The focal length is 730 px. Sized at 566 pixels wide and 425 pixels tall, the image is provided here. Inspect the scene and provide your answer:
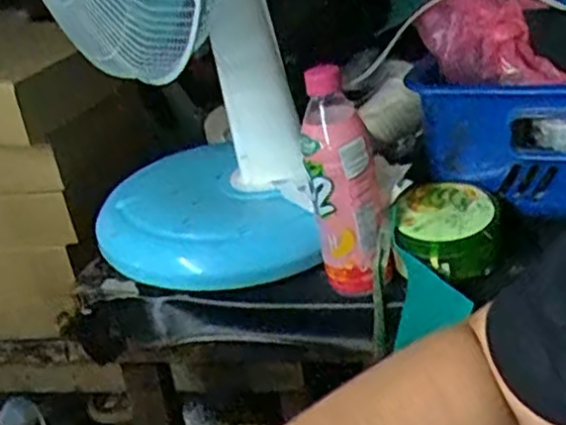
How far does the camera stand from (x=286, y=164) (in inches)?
33.75

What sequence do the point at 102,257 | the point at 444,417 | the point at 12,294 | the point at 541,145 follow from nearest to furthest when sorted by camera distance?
the point at 444,417 < the point at 541,145 < the point at 102,257 < the point at 12,294

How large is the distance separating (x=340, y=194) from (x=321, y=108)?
0.250ft

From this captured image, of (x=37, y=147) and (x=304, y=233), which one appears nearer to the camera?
(x=304, y=233)

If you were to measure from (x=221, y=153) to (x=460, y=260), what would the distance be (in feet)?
1.15

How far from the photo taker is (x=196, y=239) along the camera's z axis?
0.73 m

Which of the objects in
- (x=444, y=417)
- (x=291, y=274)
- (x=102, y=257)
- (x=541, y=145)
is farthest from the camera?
(x=102, y=257)

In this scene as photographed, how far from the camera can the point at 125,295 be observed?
0.74m

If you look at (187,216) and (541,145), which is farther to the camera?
(187,216)

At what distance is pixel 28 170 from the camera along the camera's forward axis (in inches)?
33.89

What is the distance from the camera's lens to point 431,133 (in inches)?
27.08

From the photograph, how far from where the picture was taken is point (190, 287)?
71.2 centimetres

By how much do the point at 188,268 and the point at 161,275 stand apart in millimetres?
27

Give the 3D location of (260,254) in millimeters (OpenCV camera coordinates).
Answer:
(-21, 40, 704)

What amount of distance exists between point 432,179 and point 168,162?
322 mm

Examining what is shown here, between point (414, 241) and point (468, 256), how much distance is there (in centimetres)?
4.9

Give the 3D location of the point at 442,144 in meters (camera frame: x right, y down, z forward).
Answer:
(0.151, -0.065, 0.683)

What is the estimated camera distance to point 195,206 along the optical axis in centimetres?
75.8

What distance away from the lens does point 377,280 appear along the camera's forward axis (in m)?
0.64

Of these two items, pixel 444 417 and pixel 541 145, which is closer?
pixel 444 417

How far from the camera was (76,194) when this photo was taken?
0.91 m

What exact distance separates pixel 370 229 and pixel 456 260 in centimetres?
8.0

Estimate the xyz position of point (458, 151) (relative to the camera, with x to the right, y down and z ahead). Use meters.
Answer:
(0.165, -0.058, 0.678)
